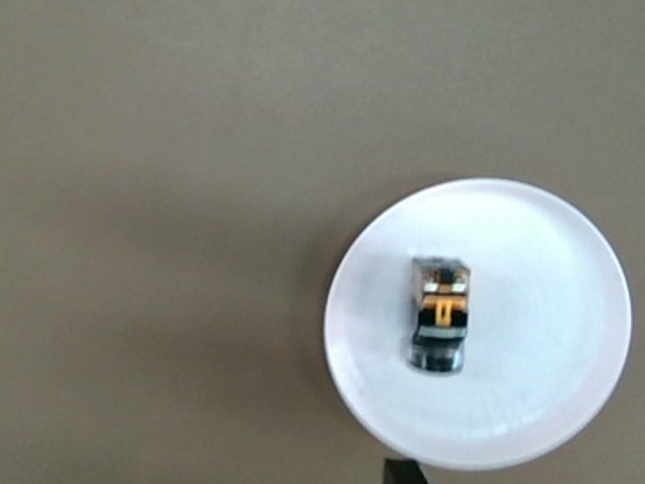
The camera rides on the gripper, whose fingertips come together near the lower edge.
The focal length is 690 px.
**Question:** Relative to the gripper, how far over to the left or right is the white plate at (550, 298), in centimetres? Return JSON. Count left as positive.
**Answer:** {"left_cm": -21.6}

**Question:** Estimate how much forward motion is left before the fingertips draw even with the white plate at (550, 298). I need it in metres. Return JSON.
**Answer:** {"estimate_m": 0.270}

